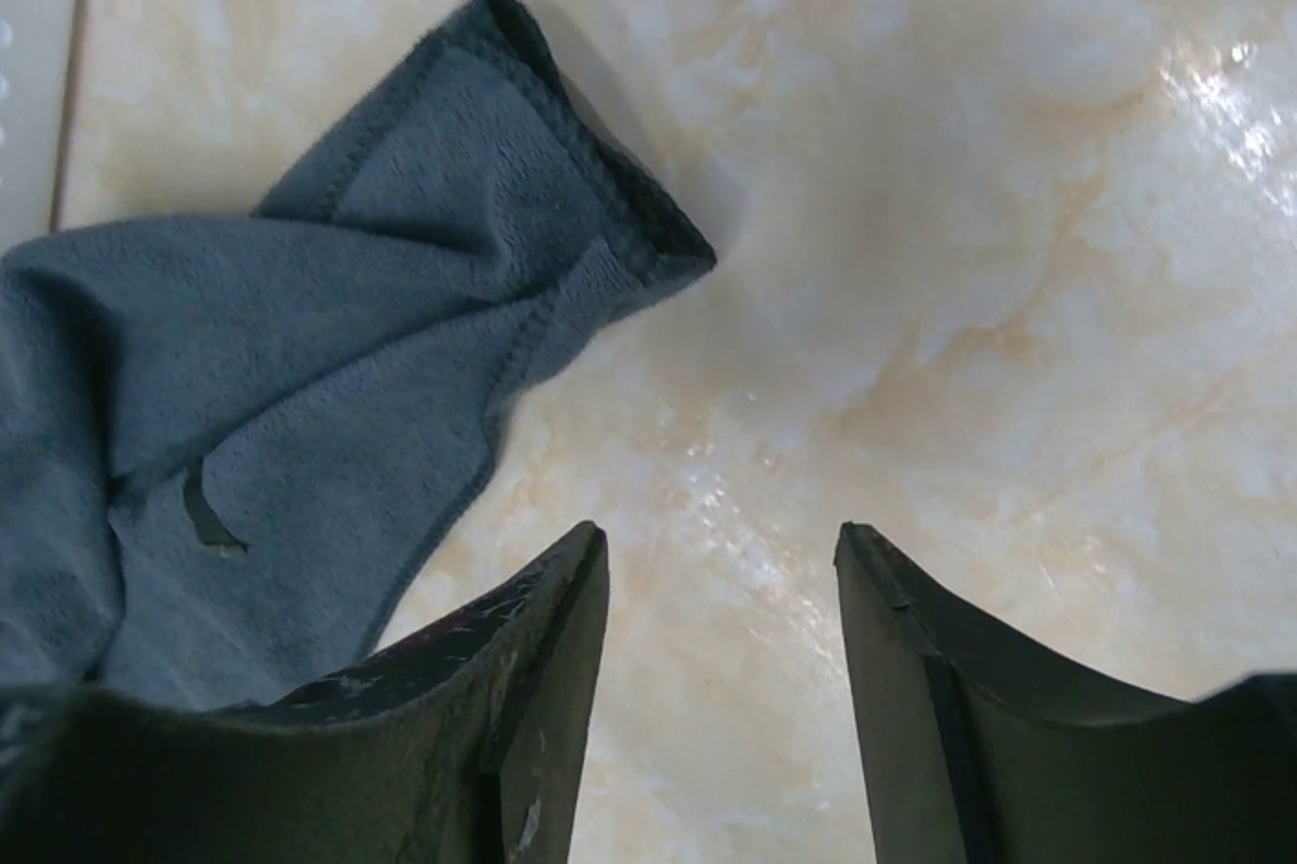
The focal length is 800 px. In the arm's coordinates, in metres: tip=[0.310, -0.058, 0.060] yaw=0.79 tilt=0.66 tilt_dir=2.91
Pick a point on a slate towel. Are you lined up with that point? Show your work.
Slate towel: pixel (257, 374)
Spot straight below the gripper: (804, 458)
Error right in the image ≈ -0.158 m
Error up in the image ≈ 0.009 m
Image right, in the arm's axes = (cos(yaw), sin(yaw)) = (cos(0.79), sin(0.79)) = (0.704, 0.710)
Image up, in the arm's axes = (-sin(yaw), cos(yaw)) = (-0.710, 0.704)
Move = error right * image right + error up * image up = -0.158 * (0.704, 0.710) + 0.009 * (-0.710, 0.704) = (-0.118, -0.106) m
Target = tip + move = (0.310, -0.058) + (-0.118, -0.106) = (0.192, -0.164) m
Distance to move = sqrt((-0.118)^2 + (-0.106)^2) = 0.159 m
Lined up (within 0.02 m)? 0.159 >= 0.02, so no
